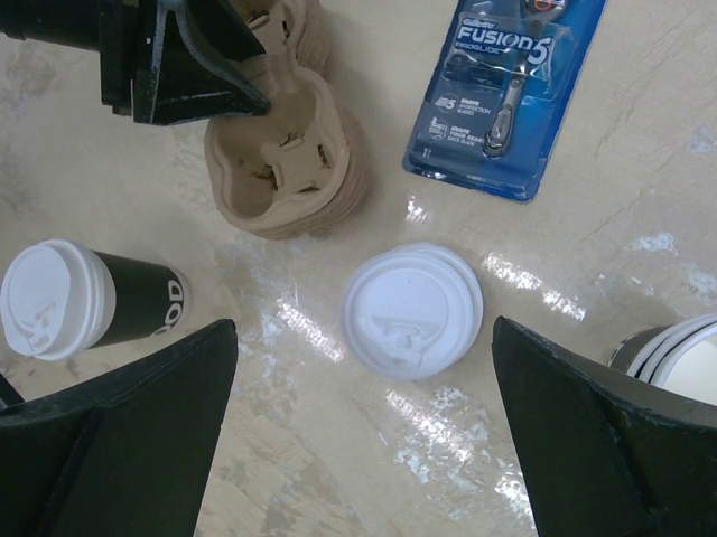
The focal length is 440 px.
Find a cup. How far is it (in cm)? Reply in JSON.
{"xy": [73, 299], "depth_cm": 29.2}
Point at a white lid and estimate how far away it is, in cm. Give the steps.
Pixel: (50, 297)
Edge pixels: (53, 241), (53, 360)
Apparent size = 360 − 241 = 119 px
True size ≈ 8.4 cm
Distance from the camera = focal length × true size ÷ apparent size = 440 × 8.4 ÷ 119 = 31.1 cm
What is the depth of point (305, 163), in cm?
33.5
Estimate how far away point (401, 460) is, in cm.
33.5
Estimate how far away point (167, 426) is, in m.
0.097
